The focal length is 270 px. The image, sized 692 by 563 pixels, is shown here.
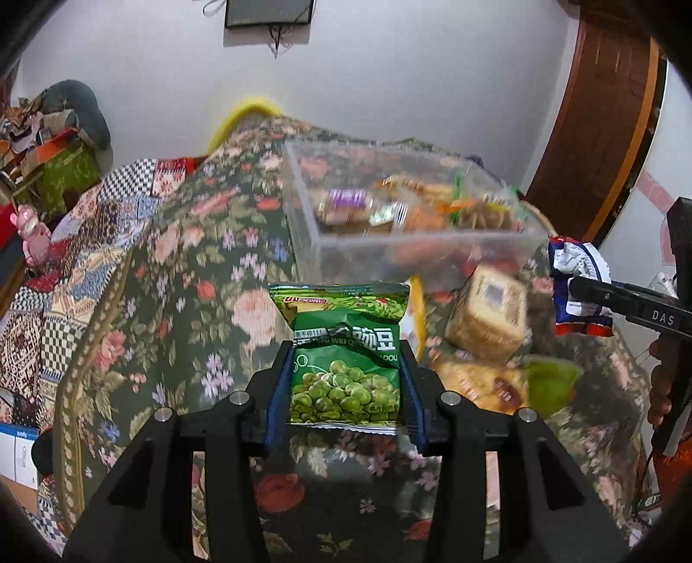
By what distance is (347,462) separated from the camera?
0.442 feet

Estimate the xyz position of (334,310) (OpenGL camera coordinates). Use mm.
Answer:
(-4, -12, -111)

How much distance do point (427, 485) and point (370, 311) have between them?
0.400 feet

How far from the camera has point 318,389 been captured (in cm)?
9.7

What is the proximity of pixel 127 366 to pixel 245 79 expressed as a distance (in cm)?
134.3

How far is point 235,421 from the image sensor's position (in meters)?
0.064

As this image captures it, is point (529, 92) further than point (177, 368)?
Yes

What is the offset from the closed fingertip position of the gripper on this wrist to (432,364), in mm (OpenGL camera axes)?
(58, -21, -35)

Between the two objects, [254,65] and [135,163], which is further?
[254,65]

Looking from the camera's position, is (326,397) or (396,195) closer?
(326,397)

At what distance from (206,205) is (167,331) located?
175mm

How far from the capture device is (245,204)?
0.288 meters

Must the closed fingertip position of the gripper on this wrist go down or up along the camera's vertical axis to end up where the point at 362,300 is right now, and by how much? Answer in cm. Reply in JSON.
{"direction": "up", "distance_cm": 2.6}

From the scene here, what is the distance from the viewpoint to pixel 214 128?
1093 millimetres

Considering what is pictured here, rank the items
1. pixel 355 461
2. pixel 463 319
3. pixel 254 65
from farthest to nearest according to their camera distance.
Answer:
pixel 254 65 → pixel 463 319 → pixel 355 461

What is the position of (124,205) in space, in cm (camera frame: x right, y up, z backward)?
(-67.7, 23.2, -58.2)

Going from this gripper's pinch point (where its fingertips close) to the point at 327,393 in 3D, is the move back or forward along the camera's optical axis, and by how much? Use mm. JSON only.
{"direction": "back", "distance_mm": 35}

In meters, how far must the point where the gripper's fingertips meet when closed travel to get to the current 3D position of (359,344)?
0.027

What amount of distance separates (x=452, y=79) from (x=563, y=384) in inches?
65.66

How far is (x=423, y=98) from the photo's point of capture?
1222 millimetres

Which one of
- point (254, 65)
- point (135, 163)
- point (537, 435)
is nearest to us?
point (537, 435)

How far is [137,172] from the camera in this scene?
597 mm

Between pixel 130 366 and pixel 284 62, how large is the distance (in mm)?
1372

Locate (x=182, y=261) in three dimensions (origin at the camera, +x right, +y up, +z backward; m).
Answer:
(-0.159, 0.019, -0.225)

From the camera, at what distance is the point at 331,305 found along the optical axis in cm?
11.1

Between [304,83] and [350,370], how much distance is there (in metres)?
1.410

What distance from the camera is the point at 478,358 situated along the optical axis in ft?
0.614
